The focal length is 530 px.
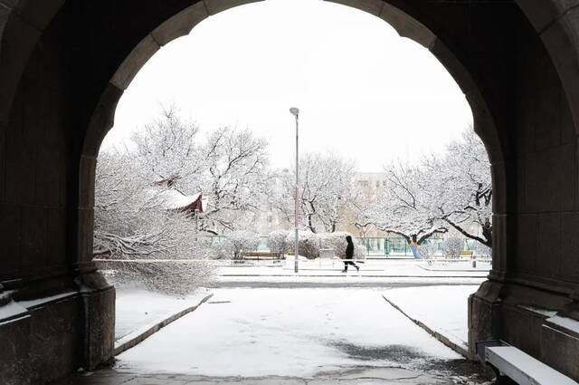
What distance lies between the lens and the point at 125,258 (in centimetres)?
1457

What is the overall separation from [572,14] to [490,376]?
174 inches

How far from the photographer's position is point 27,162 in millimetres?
5906

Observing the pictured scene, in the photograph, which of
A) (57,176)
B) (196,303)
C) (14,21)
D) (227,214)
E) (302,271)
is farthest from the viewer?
(227,214)

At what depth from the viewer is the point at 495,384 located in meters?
6.05

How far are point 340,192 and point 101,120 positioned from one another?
47569 millimetres

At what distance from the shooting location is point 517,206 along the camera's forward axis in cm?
704

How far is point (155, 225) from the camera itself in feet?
49.5

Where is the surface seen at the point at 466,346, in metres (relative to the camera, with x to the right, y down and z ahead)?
(2.63, 2.29, 7.89)

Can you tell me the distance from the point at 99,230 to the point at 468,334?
10.0 metres

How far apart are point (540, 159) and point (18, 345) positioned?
5.97 m

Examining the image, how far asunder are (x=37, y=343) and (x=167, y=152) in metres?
36.6

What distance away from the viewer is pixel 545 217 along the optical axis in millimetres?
6230

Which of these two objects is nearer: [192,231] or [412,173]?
[192,231]

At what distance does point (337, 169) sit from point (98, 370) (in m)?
49.1

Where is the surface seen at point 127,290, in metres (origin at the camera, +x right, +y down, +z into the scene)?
(-4.47, 2.69, 14.63)

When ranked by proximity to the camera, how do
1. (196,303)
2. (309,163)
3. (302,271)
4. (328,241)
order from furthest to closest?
(309,163), (328,241), (302,271), (196,303)

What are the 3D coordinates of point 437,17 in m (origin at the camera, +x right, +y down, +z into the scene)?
(2.03, -2.40, 7.29)

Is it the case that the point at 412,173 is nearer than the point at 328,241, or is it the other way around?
the point at 328,241

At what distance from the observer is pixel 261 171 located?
44375mm

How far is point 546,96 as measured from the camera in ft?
20.5

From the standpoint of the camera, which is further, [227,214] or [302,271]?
[227,214]

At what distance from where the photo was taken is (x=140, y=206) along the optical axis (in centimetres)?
1520
